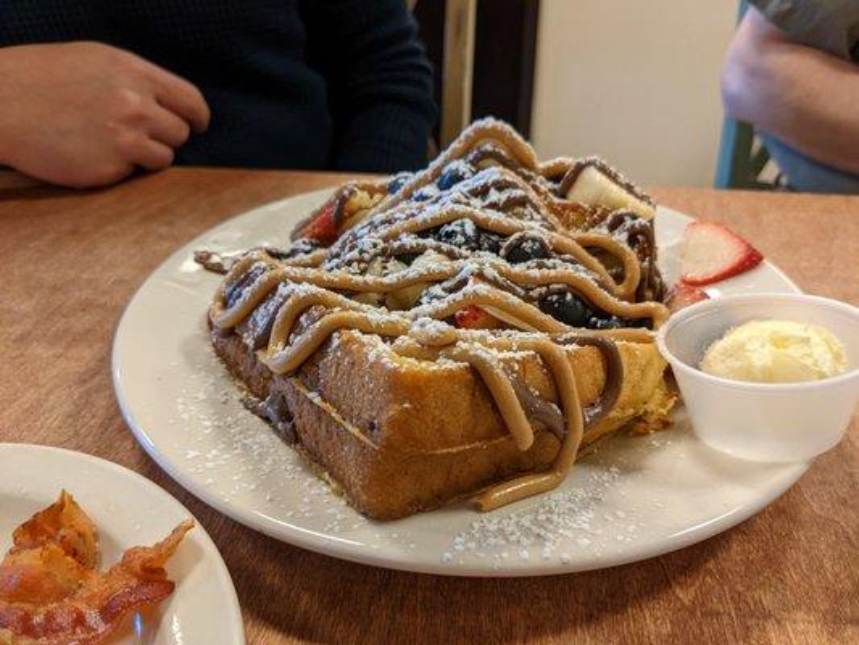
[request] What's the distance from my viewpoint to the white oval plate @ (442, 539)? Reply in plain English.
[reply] The distance from the camera to the white oval plate @ (442, 539) is 42.7 cm.
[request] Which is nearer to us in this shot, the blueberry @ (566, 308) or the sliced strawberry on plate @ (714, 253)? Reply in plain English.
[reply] Depth-wise, of the blueberry @ (566, 308) and the sliced strawberry on plate @ (714, 253), the nearer is the blueberry.
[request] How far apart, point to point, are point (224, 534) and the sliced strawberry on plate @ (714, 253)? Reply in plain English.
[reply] In the real scene, point (224, 534) and the sliced strawberry on plate @ (714, 253) are separated by 26.5 cm, point to point.
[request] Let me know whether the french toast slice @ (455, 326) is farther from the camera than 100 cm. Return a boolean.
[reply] false
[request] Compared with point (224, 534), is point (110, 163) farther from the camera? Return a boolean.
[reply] true
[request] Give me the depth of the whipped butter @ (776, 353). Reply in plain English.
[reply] Seen from the camera, the whipped butter @ (776, 353) lies at a depth of 46.6 cm.
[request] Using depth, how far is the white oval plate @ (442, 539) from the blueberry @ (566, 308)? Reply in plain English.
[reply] The segment joining the white oval plate @ (442, 539) and the blueberry @ (566, 308) has a length of 11.8 cm.
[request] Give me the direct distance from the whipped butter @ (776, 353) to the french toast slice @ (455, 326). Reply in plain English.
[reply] The distance separating the whipped butter @ (776, 353) and the french toast slice @ (455, 326) is roughly 10.8 cm.
